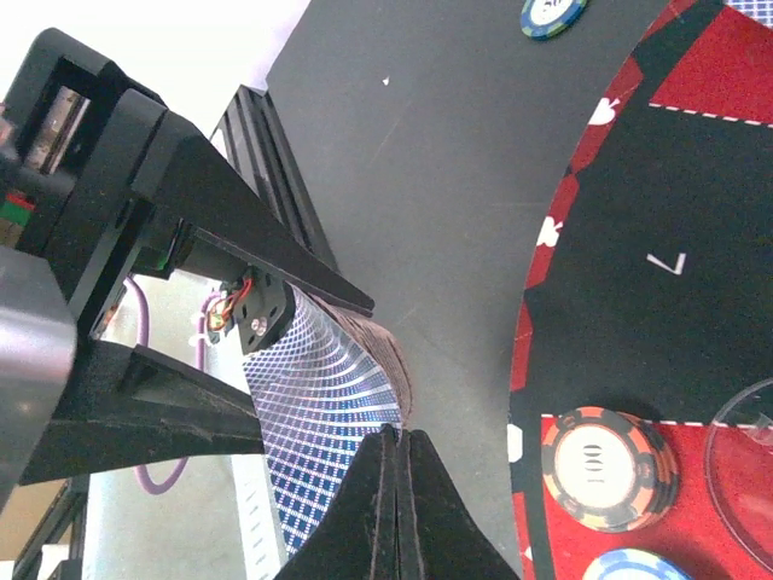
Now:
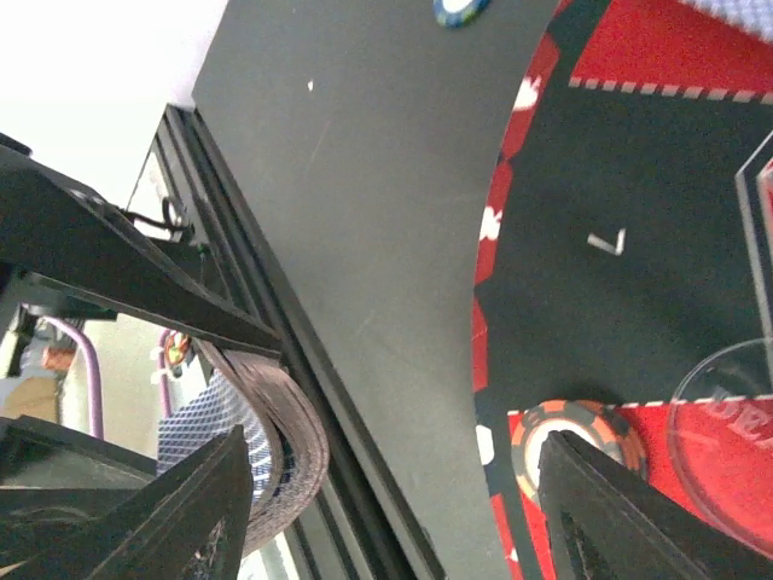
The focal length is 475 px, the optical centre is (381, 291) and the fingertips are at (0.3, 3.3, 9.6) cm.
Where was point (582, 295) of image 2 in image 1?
[634, 310]
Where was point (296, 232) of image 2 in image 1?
[351, 219]
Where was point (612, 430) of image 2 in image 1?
[648, 443]
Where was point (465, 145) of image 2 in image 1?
[533, 155]
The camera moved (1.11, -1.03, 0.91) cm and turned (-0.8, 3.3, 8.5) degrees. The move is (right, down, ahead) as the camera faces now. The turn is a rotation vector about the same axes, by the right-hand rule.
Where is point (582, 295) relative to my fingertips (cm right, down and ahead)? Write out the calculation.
Match in image 1: (634, 310)
Lens distortion: small
Corrected for the turn = (634, 310) rotated by (0.8, -3.3, -8.5) degrees = (600, 268)
Parallax in y = 268 - 295 = -27 px
Pixels from centre = 268 - 291 = -23 px
Depth = (focal length * move down - pixels from centre * move ahead) / parallax = (475 * (-1.03) - (-23) * 0.91) / (-27) = (-489.25 - (-20.93)) / (-27) = -468.32 / (-27) = 17.3 cm
Right of the camera = (x - centre x) * depth / focal length = (582 - 381) * 17.3 / 475 = 7.3 cm
Down from the camera = (y - centre y) * depth / focal length = (295 - 291) * 17.3 / 475 = 0.1 cm
From the fingertips = (right, down, depth) - fingertips = (7.3, 0.1, 17.3) - (0.3, 3.3, 9.6) = (7.0, -3.2, 7.7) cm
Between the fingers? no
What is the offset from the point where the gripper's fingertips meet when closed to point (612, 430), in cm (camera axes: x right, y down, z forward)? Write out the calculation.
Match in image 1: (648, 443)
Lens distortion: small
Corrected for the turn = (648, 443) rotated by (0.8, -3.3, -8.5) degrees = (630, 394)
Parallax in y = 394 - 430 = -36 px
Pixels from centre = 394 - 291 = 103 px
Depth = (focal length * move down - pixels from centre * move ahead) / parallax = (475 * (-1.03) - 103 * 0.91) / (-36) = (-489.25 - 93.73) / (-36) = -582.98 / (-36) = 16.2 cm
Right of the camera = (x - centre x) * depth / focal length = (612 - 381) * 16.2 / 475 = 7.9 cm
Down from the camera = (y - centre y) * depth / focal length = (430 - 291) * 16.2 / 475 = 4.7 cm
From the fingertips = (right, down, depth) - fingertips = (7.9, 4.7, 16.2) - (0.3, 3.3, 9.6) = (7.6, 1.4, 6.6) cm
Between the fingers? no
